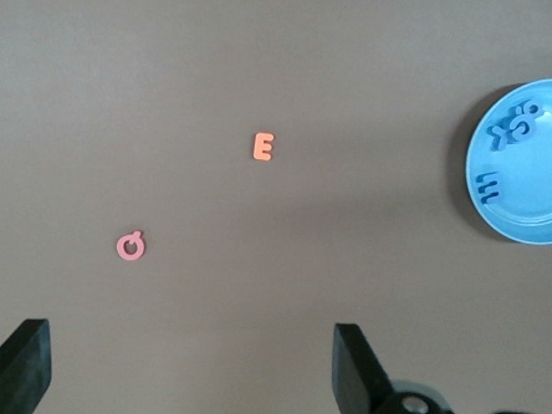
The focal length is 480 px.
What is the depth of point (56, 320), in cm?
60.5
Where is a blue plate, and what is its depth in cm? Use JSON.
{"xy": [540, 170], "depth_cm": 58.3}
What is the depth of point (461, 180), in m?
0.590
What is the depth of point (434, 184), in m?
0.590
